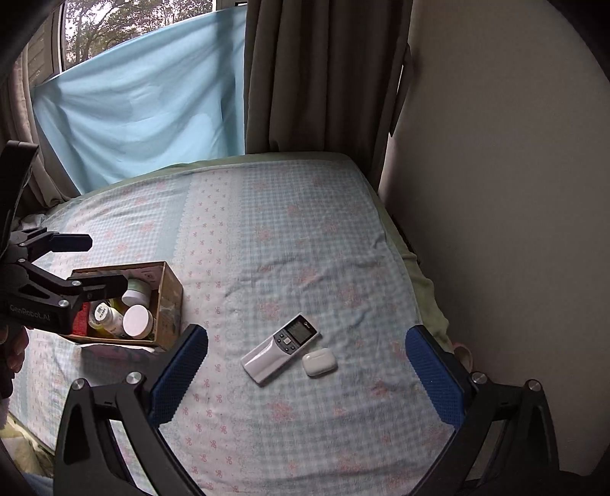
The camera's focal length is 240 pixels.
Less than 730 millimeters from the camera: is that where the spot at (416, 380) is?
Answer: Yes
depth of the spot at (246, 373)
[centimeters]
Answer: The spot at (246, 373) appears at a camera distance of 37.3 centimeters.
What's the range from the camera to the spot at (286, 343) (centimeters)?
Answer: The spot at (286, 343) has a depth from the camera of 40.0 centimeters.
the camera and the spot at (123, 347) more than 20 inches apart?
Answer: No
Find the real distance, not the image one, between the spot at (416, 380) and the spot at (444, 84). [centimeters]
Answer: The vector from the spot at (416, 380) to the spot at (444, 84) has a length of 74.6 centimeters.
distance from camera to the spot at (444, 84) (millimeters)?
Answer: The range from the camera to the spot at (444, 84) is 429 millimeters.
